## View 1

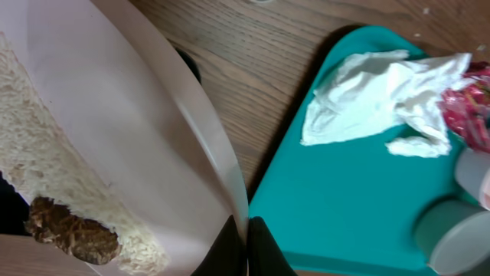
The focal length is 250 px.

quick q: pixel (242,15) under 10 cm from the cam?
No
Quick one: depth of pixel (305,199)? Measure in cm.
31.2 cm
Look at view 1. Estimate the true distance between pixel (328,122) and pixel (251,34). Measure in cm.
11.7 cm
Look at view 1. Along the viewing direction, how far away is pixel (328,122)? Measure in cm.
25.8 cm
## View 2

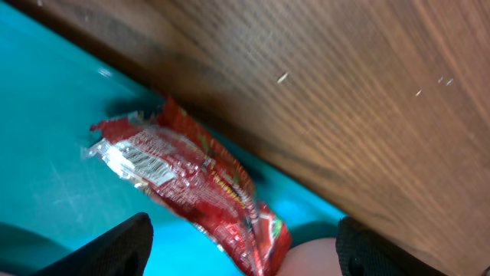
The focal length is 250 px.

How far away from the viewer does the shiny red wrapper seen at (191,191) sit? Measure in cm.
11.1 cm
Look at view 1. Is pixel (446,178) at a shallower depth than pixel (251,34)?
No
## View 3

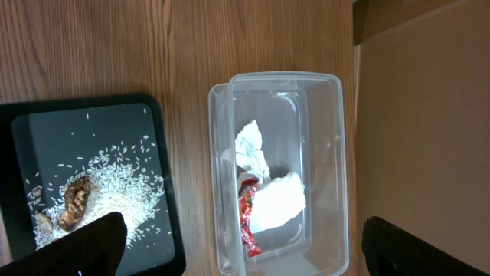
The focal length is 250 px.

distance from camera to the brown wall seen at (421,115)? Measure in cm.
43.1 cm
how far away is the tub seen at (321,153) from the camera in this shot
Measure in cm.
44.1 cm
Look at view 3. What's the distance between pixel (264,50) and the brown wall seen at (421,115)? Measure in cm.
30.0 cm
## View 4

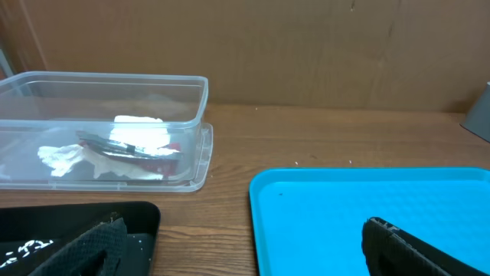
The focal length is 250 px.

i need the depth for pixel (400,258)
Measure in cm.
7.4 cm
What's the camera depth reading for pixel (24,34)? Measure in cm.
56.0 cm
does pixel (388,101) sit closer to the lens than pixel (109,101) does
No
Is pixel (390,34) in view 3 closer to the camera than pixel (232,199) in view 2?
No
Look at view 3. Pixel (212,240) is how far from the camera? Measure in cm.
41.9 cm
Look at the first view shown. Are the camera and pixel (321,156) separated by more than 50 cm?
No
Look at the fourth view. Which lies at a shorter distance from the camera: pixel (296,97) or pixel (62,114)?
Pixel (62,114)
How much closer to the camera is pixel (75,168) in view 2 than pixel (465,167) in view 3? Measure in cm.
24.7 cm
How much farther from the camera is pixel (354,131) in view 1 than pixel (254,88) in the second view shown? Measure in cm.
14.7 cm
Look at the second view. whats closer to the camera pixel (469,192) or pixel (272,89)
Pixel (272,89)
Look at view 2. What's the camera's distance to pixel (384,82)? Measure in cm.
14.8 cm
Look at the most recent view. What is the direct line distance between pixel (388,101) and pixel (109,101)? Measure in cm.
64.3 cm
